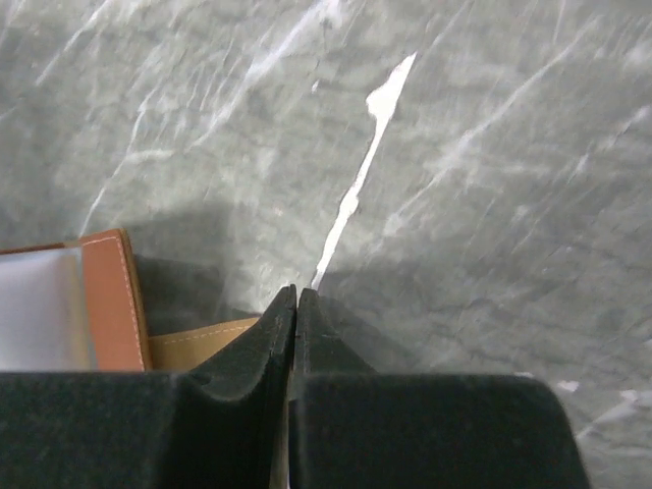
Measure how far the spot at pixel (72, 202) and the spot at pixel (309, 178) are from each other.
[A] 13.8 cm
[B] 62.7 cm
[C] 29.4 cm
A
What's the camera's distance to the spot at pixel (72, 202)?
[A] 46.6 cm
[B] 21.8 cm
B
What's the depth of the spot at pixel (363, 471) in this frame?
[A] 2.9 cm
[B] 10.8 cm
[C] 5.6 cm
A
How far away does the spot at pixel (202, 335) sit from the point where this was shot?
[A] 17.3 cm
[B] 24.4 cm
A
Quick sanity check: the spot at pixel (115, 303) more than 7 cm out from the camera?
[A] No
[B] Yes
B
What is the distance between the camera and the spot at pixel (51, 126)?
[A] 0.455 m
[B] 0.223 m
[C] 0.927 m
B
